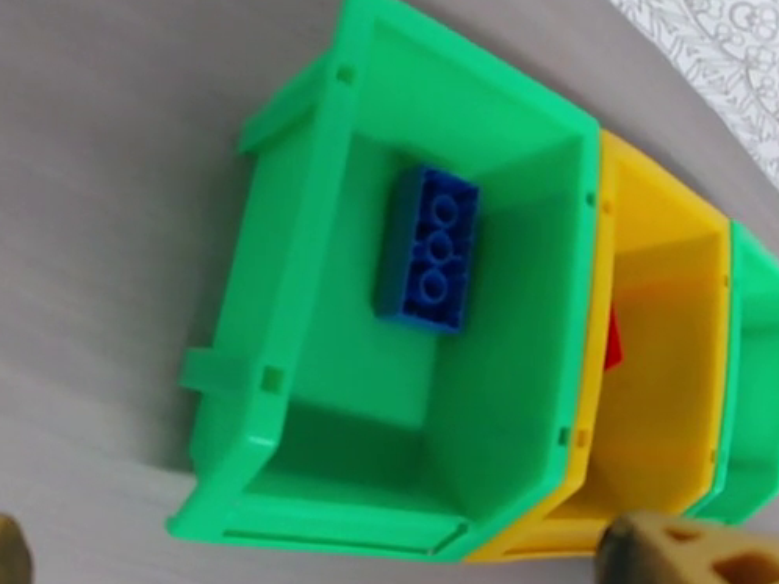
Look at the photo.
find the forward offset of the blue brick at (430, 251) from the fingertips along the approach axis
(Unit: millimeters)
177 millimeters
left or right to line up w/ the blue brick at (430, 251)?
right
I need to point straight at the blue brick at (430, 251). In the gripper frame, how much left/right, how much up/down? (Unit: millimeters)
right: 53 millimeters; down: 39 millimeters
